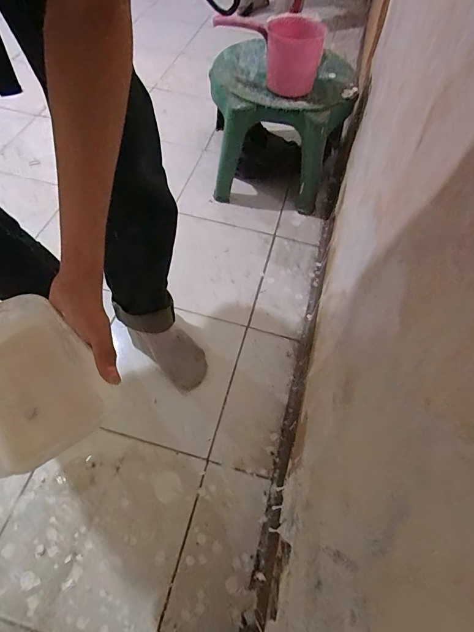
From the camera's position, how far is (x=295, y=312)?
852 mm

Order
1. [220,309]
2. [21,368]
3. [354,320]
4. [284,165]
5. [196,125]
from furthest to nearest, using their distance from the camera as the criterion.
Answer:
[196,125], [284,165], [220,309], [354,320], [21,368]

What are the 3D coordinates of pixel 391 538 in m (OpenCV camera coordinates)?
(0.089, 0.129, 0.202)

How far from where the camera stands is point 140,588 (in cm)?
56.4

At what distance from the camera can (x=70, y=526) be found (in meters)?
0.604

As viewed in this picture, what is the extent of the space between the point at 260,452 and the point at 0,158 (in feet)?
3.904

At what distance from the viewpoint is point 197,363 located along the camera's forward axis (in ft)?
2.499

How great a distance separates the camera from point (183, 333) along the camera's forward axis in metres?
0.791

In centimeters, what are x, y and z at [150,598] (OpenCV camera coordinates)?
(-13.8, 45.1, 55.8)

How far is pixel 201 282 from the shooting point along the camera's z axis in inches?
34.80

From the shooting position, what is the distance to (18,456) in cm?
30.8

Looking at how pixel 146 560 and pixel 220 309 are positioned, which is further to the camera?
pixel 220 309

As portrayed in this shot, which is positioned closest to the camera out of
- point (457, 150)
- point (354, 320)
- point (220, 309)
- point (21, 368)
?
point (457, 150)

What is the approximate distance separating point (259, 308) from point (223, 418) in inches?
11.01

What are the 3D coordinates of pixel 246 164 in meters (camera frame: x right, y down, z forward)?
(0.030, -0.481, 1.111)

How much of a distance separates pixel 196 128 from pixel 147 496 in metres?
1.142

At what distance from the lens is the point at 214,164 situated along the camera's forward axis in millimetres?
1221

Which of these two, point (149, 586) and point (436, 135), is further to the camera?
point (149, 586)

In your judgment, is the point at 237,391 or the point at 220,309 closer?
the point at 237,391

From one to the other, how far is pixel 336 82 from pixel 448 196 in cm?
93.3

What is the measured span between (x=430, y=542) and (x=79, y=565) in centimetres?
62.0

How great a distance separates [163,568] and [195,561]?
5.3 cm

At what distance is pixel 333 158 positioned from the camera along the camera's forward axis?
118.9cm
